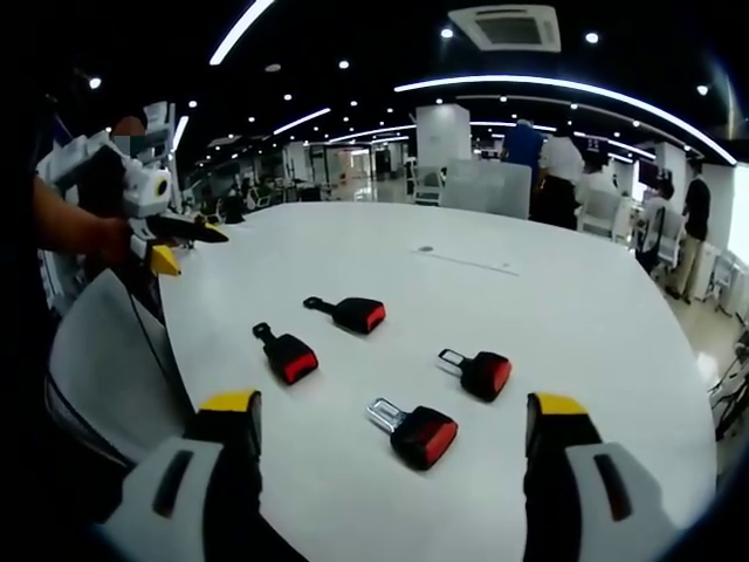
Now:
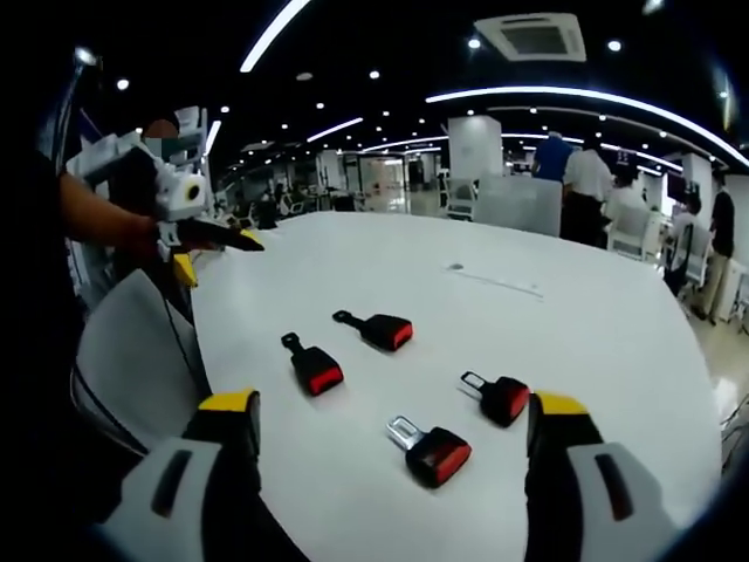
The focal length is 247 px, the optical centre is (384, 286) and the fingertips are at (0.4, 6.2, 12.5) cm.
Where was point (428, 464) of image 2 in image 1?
[414, 445]
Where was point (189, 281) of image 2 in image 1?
[167, 272]
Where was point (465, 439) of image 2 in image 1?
[450, 416]
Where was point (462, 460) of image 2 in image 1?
[450, 439]
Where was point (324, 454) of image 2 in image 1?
[305, 444]
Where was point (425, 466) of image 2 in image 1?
[412, 447]
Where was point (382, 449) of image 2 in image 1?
[364, 433]
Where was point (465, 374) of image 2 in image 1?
[442, 351]
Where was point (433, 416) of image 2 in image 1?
[413, 394]
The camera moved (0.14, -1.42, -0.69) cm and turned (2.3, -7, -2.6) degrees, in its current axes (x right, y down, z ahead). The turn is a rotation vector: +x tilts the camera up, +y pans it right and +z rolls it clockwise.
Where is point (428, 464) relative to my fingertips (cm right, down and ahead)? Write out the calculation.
In image 1: (414, 445)
Lens distortion: too large to triangulate
Estimated depth ~ 17.0 cm
Right of the camera ~ 3.7 cm
Down from the camera ~ 15.3 cm
From the fingertips = (right, down, depth) - fingertips = (3.7, 15.3, 17.0) - (0.4, 6.2, 12.5) = (3.3, 9.1, 4.5) cm
Between the fingers? no
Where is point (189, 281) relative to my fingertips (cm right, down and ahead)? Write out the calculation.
In image 1: (167, 272)
Lens distortion: too large to triangulate
Estimated depth ~ 20.8 cm
Right of the camera ~ -21.4 cm
Down from the camera ~ -0.6 cm
From the fingertips = (right, down, depth) - fingertips = (-21.4, -0.6, 20.8) - (0.4, 6.2, 12.5) = (-21.8, -6.8, 8.3) cm
Between the fingers? no
